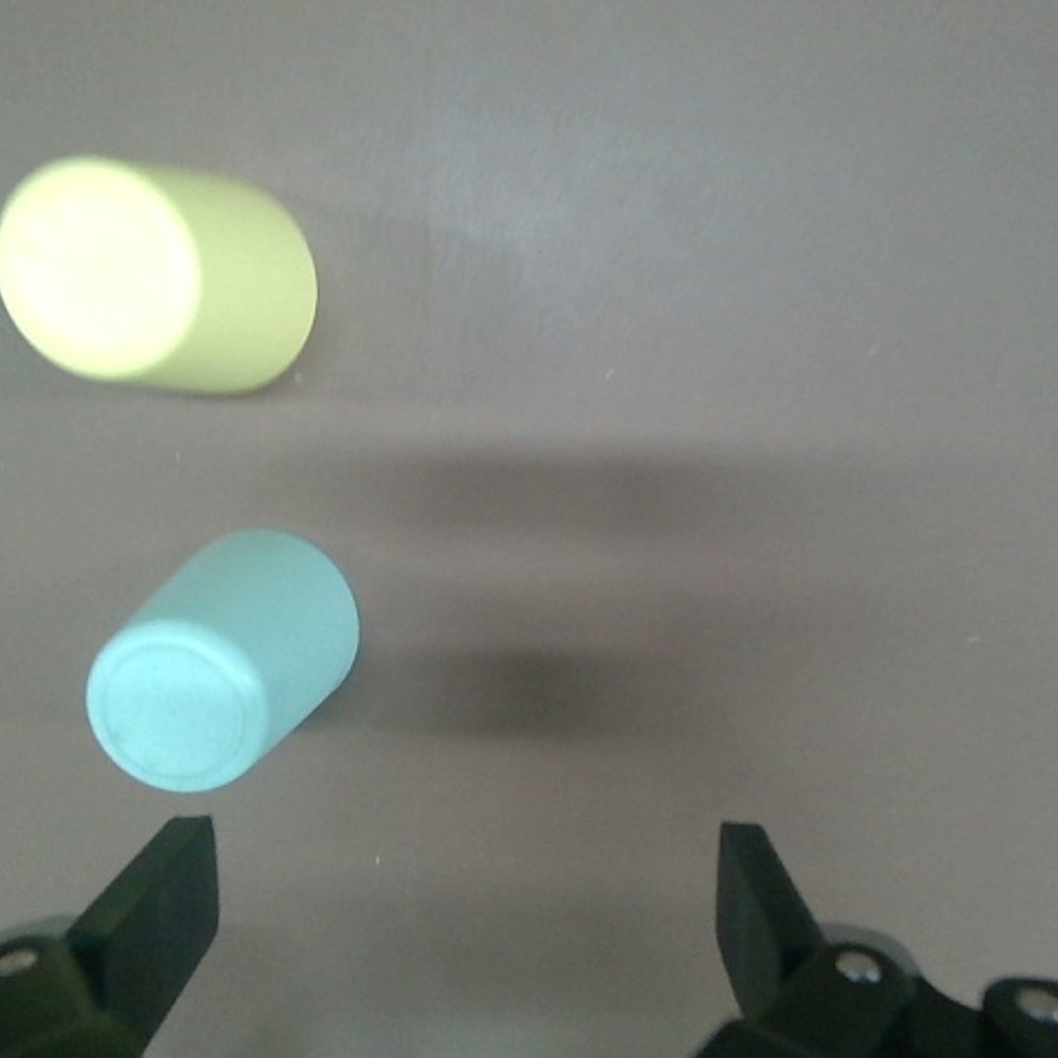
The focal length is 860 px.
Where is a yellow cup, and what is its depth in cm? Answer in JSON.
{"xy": [162, 276], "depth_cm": 22.6}
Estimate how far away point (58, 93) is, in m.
0.29
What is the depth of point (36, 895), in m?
0.36
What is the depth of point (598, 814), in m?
0.35
